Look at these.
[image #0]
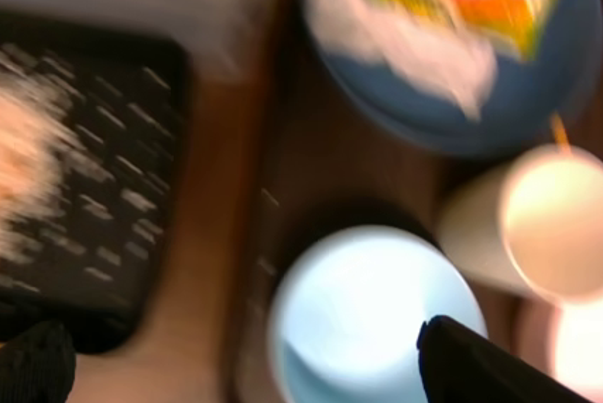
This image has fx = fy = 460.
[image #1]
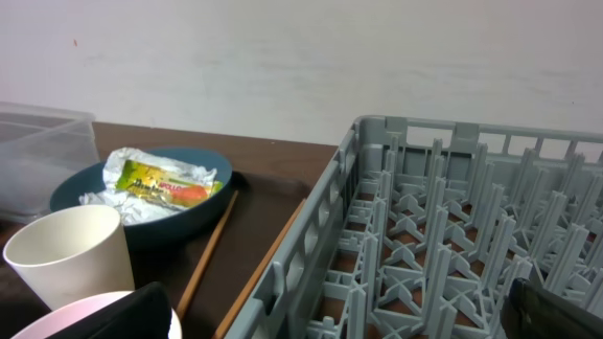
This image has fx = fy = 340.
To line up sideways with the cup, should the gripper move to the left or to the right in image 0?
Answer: right
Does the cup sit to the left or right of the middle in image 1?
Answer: left
